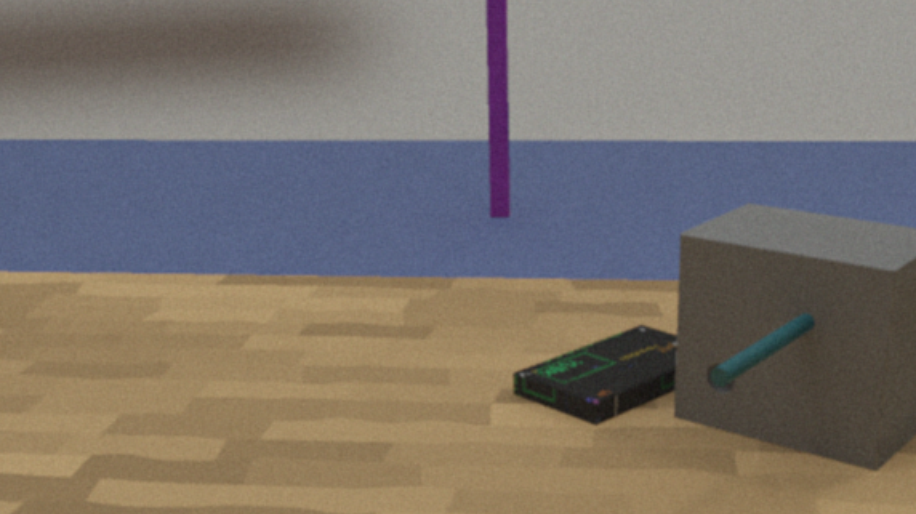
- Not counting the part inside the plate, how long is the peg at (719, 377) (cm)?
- 7 centimetres
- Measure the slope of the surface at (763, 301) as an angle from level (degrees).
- 90 deg
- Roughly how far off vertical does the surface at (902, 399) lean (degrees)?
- 0 deg
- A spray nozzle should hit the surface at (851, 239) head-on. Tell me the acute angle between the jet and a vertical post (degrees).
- 0 deg
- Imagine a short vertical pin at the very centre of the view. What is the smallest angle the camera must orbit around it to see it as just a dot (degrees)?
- 74 deg
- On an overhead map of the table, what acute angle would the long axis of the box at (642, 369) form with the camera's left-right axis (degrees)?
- 42 deg
